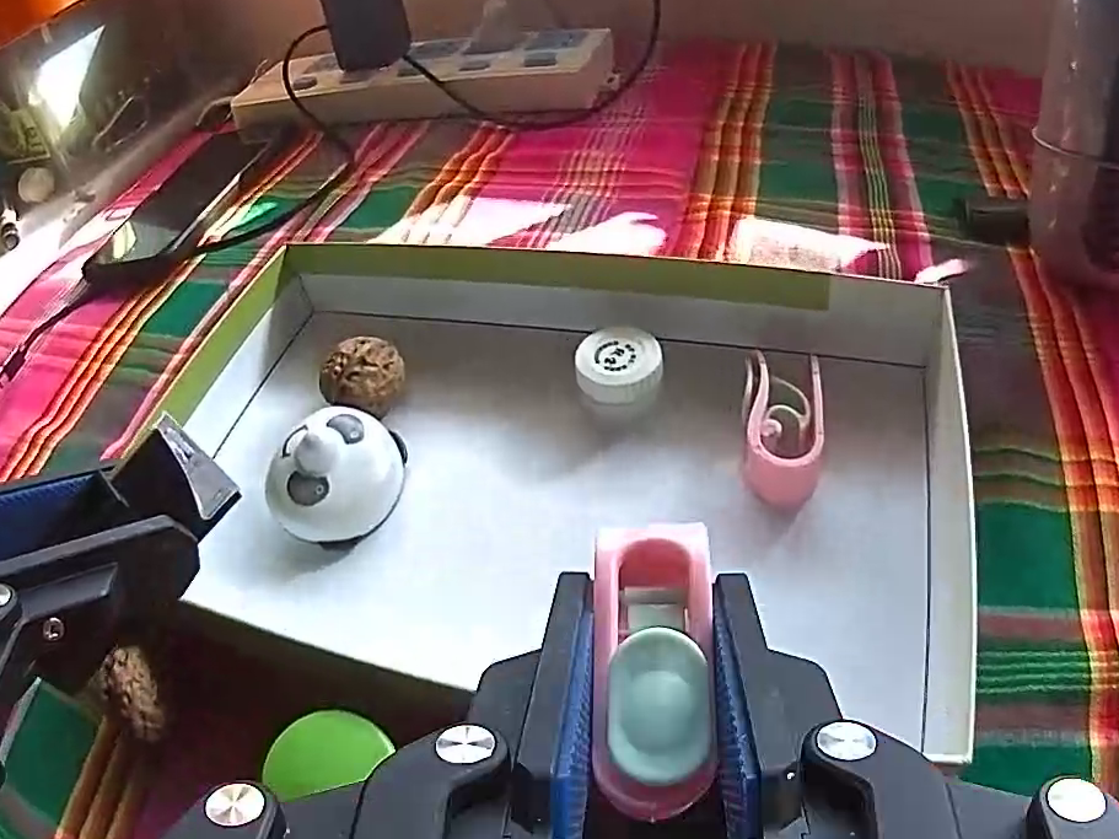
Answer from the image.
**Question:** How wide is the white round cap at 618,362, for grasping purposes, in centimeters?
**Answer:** 2.6

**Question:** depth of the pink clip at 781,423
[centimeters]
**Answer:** 21.8

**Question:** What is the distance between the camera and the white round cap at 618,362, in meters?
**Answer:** 0.229

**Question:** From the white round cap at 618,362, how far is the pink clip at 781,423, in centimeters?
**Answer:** 5.2

